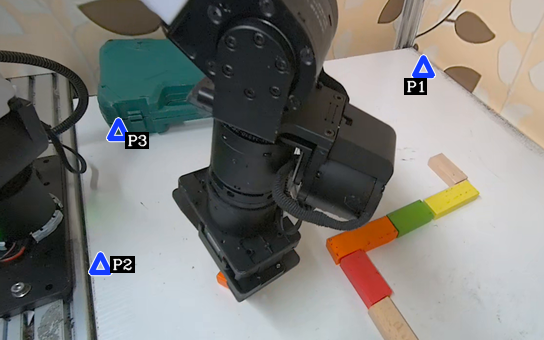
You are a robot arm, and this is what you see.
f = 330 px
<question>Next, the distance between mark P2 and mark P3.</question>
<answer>Approximately 19.5cm</answer>
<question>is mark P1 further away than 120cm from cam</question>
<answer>Nope</answer>
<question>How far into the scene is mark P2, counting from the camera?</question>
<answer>Approximately 39.6cm</answer>
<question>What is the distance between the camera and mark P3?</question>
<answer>Approximately 52.2cm</answer>
